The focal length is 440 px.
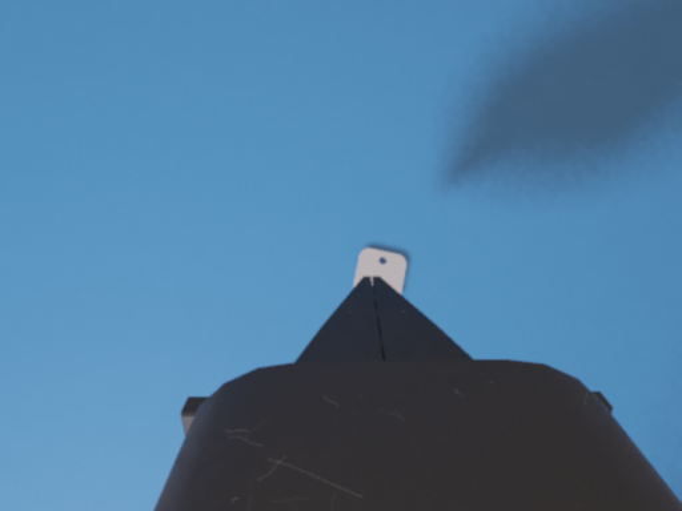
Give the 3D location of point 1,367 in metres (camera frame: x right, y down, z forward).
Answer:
(-0.160, 0.053, 0.210)

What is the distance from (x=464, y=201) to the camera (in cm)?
23.5

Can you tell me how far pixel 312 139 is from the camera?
0.237m

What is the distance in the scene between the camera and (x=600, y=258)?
23.2cm

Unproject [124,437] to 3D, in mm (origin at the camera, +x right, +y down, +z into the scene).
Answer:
(-101, 85, 207)

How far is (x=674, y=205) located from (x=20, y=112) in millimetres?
352

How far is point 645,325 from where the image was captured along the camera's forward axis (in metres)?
0.227

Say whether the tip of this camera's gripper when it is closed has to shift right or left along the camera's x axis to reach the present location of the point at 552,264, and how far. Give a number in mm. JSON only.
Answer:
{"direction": "right", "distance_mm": 98}

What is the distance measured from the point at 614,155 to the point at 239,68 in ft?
0.693

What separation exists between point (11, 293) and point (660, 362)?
1.061ft

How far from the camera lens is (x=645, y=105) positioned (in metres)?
0.250

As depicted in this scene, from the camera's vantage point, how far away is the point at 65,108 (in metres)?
0.235

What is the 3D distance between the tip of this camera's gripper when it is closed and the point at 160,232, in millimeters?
118

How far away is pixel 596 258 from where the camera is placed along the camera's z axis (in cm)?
23.2

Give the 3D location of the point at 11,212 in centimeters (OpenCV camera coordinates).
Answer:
(-16.6, -2.2, 22.4)

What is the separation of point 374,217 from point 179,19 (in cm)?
15.6

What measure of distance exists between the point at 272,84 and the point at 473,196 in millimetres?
124

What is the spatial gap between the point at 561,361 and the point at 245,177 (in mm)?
185

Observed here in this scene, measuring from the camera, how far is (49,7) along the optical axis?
245 mm

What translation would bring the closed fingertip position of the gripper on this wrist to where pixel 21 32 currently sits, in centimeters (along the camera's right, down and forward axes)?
(-18.5, -13.2, 7.0)

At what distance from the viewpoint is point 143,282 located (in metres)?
0.220

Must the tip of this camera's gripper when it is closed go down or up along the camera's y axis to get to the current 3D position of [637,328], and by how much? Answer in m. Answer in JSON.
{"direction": "down", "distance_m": 0.026}
